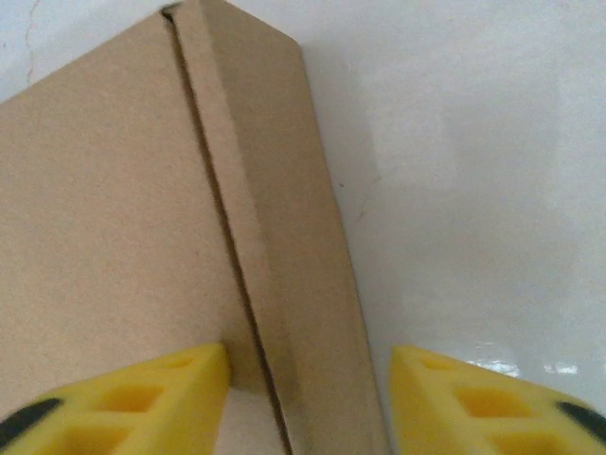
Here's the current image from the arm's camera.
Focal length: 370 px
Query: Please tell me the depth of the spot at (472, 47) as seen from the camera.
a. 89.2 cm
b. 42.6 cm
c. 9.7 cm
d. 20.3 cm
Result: c.
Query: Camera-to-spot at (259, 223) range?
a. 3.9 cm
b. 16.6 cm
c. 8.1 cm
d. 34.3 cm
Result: c.
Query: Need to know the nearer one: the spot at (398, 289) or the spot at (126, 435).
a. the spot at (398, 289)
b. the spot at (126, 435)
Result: b.
